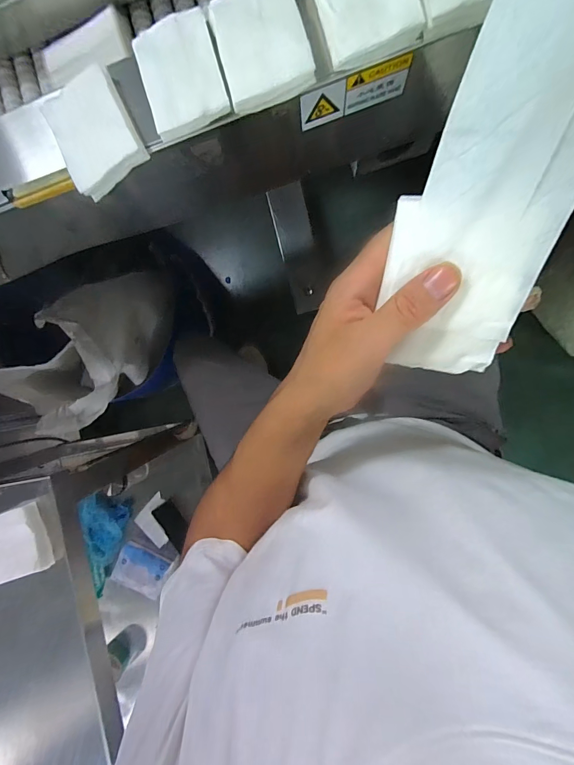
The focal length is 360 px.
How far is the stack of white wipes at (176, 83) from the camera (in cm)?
33.2
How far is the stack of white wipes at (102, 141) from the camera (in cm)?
35.2
